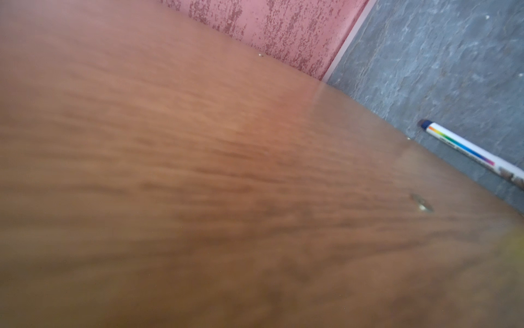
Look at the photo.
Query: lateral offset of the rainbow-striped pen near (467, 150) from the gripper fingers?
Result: Right 188 millimetres
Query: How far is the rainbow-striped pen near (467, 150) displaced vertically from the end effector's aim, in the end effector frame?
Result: Up 21 millimetres
